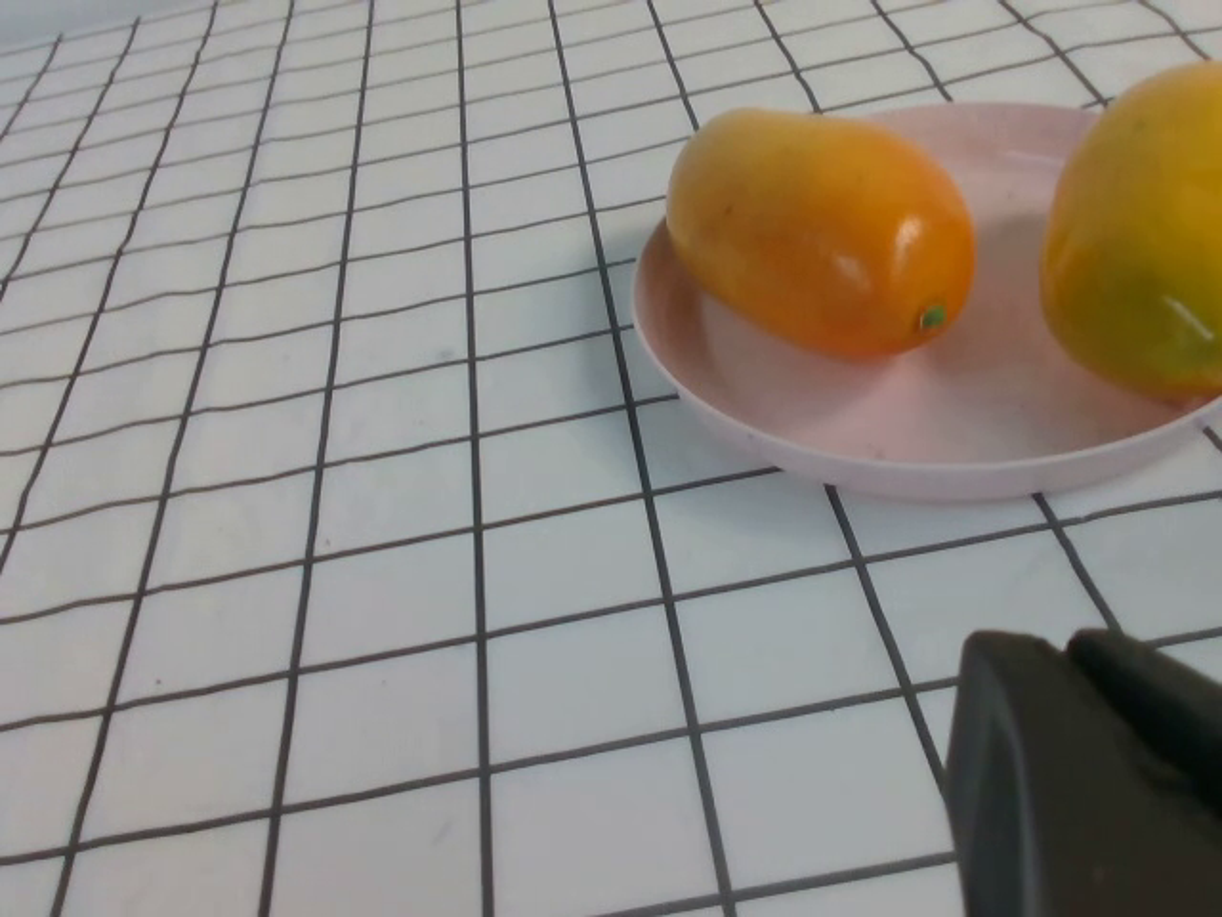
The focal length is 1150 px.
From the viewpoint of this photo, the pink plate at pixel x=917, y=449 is 30.1 cm away.
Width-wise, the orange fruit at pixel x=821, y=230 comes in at 6.2 cm.
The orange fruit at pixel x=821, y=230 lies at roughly 29.7 cm from the camera.
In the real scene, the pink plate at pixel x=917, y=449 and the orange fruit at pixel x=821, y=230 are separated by 6.2 cm, point to point.
